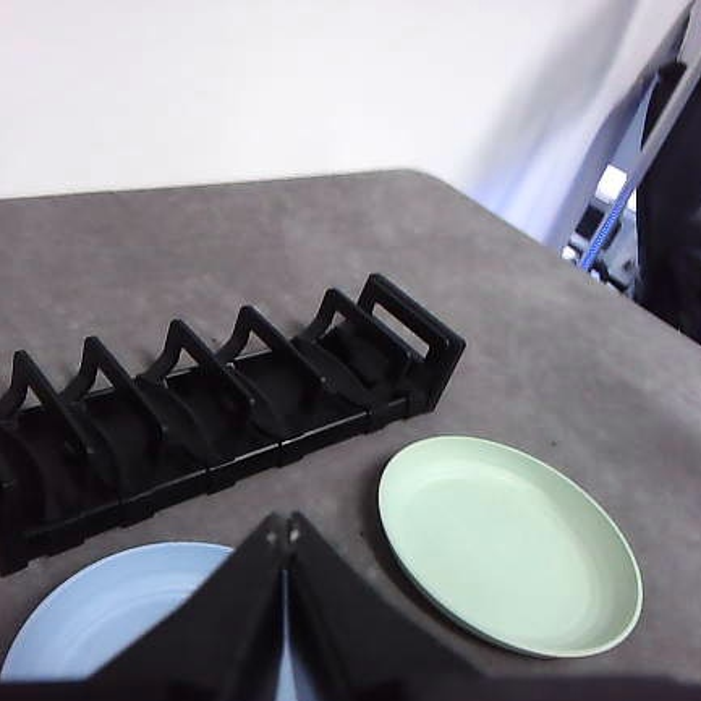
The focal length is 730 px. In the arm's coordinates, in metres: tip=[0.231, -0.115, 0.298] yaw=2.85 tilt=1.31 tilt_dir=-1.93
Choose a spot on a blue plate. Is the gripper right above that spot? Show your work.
Blue plate: pixel (102, 622)
Spot straight below the gripper: below the picture
Gap right in the picture ≈ -0.043 m
Gap up in the picture ≈ 0.173 m
Picture right, in the arm's axes = (cos(yaw), sin(yaw)) = (cos(2.85), sin(2.85)) = (-0.958, 0.287)
Picture up, in the arm's axes = (-sin(yaw), cos(yaw)) = (-0.287, -0.958)
Move = gap right · picture right + gap up · picture up = -0.043 · (-0.958, 0.287) + 0.173 · (-0.287, -0.958) = (-0.008, -0.178) m
Goal = tip + move = (0.231, -0.115) + (-0.008, -0.178) = (0.223, -0.293) m
Distance to move = √((-0.008)² + (-0.178)²) = 0.178 m
Lined up (within 0.02 m)? 0.178 ≥ 0.02, so no
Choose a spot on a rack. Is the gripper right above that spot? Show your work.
Rack: pixel (190, 415)
Spot straight below the gripper: below the picture
Gap right in the picture ≈ -0.014 m
Gap up in the picture ≈ 0.337 m
Picture right, in the arm's axes = (cos(yaw), sin(yaw)) = (cos(2.85), sin(2.85)) = (-0.958, 0.287)
Picture up, in the arm's axes = (-sin(yaw), cos(yaw)) = (-0.287, -0.958)
Move = gap right · picture right + gap up · picture up = -0.014 · (-0.958, 0.287) + 0.337 · (-0.287, -0.958) = (-0.083, -0.327) m
Goal = tip + move = (0.231, -0.115) + (-0.083, -0.327) = (0.148, -0.442) m
Distance to move = √((-0.083)² + (-0.327)²) = 0.337 m
Lined up (within 0.02 m)? 0.337 ≥ 0.02, so no
